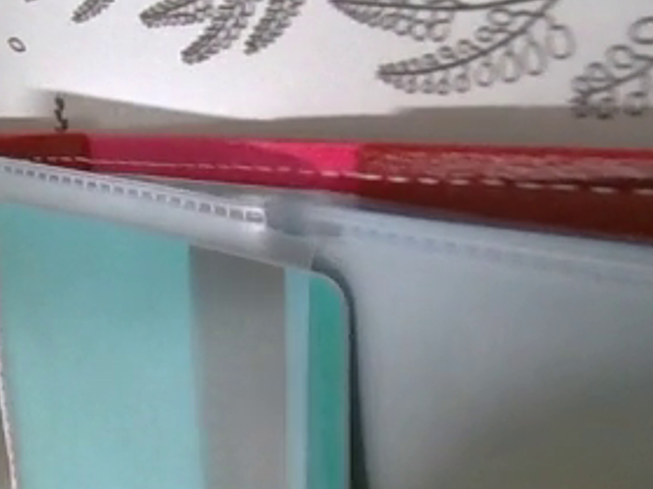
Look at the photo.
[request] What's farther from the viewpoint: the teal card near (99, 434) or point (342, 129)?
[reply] The teal card near (99, 434) is deeper.
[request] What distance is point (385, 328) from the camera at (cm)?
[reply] It's 8.0 centimeters away.
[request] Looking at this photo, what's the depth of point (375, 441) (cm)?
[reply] It's about 8.4 centimeters away.
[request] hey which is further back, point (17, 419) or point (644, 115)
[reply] The more distant is point (17, 419).
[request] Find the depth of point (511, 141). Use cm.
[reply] Point (511, 141) sits about 7.5 centimeters away.
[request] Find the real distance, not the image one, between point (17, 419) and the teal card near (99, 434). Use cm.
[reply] Somewhere around 1.9 centimeters.
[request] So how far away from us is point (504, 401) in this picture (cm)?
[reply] It's 7.4 centimeters away.
